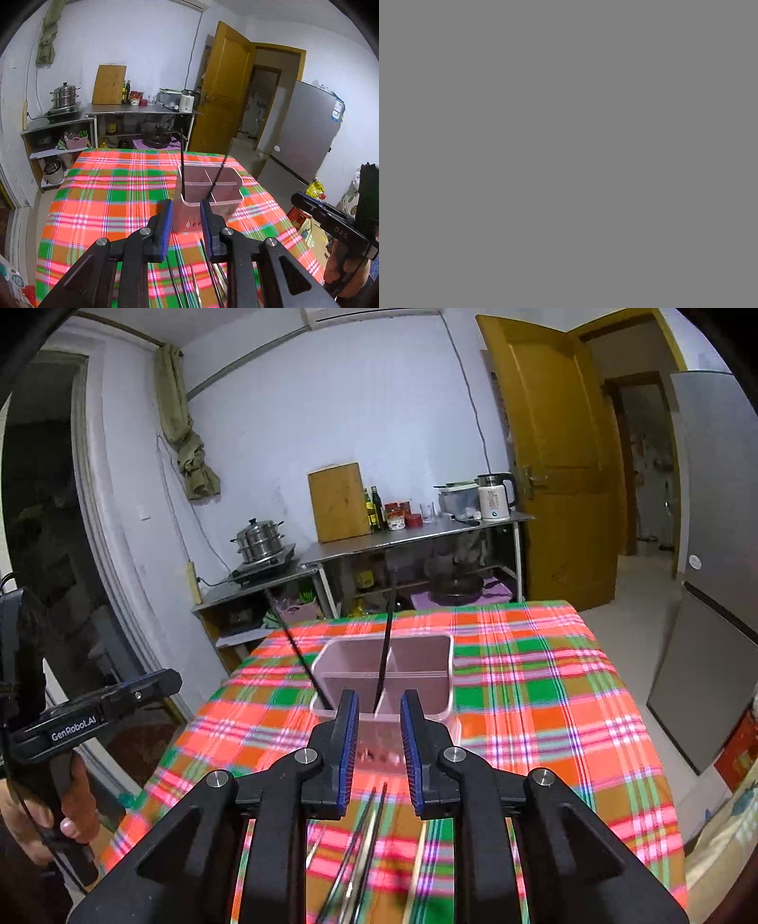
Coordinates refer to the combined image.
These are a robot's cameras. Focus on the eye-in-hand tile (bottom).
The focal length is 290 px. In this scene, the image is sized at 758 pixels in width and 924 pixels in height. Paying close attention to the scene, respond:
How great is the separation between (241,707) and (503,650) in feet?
1.556

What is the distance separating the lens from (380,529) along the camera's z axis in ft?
5.430

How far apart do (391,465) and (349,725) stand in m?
1.744

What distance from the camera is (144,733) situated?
144.3 cm

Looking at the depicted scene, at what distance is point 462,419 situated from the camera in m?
1.395

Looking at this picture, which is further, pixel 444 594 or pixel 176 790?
pixel 444 594

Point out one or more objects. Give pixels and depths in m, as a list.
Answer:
- pink divided utensil holder [440,682]: 0.279 m

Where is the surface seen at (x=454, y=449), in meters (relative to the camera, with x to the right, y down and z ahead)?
(0.471, -1.071, 1.492)

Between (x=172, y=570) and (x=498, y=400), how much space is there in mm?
2156

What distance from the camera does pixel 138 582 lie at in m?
0.979

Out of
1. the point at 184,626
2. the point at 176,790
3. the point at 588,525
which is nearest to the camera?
the point at 176,790

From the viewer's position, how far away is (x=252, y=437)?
1.391m

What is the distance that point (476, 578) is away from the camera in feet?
5.008

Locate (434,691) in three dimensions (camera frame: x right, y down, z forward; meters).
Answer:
(0.058, 0.066, 0.285)

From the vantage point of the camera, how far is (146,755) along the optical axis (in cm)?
125.7

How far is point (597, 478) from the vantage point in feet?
4.064

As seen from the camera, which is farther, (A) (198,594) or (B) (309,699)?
(A) (198,594)

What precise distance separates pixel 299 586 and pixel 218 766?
115.6 cm
